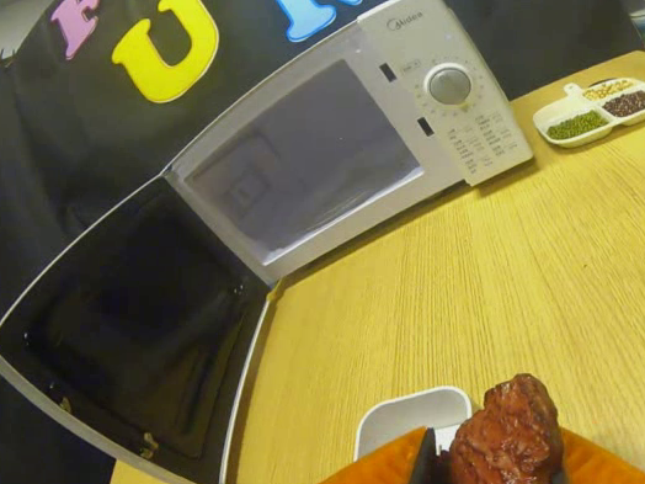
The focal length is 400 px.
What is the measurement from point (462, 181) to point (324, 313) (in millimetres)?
223

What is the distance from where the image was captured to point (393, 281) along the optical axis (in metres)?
0.372

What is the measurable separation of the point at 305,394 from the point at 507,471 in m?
0.269

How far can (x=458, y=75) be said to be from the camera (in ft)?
1.050

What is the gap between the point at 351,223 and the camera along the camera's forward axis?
1.582ft

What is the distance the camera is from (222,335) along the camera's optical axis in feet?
1.394

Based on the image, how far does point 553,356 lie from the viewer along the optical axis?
0.192 metres

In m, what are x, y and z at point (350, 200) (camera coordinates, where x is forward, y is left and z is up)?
(0.477, -0.031, 0.056)

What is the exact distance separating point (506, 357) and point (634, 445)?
104 millimetres

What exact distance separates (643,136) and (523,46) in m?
0.469

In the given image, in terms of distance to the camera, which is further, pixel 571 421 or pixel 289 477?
pixel 289 477

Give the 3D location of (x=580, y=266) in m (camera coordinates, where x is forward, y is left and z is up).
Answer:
(0.224, -0.167, -0.017)

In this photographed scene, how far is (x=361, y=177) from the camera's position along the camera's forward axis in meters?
0.452

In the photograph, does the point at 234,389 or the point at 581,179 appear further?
the point at 234,389

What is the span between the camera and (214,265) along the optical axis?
19.20 inches

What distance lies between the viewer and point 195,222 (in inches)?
19.34

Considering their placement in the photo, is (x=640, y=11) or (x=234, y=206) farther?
(x=234, y=206)
